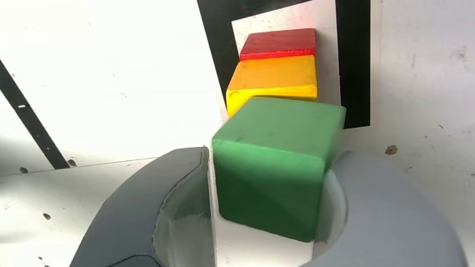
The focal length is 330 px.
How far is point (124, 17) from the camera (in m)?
0.218
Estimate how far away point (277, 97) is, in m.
0.145
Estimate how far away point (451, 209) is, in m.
0.254
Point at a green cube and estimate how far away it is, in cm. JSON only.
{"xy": [272, 150], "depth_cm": 10.3}
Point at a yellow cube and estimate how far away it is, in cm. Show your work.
Location: (288, 76)
Endpoints: (227, 90), (315, 73)
Span in the image = sqrt((315 - 227)^2 + (90 - 73)^2) = 90 px
True span: about 4.0 cm
Depth = focal length * true span / span in the image = 330 * 4.0 / 90 = 14.7 cm
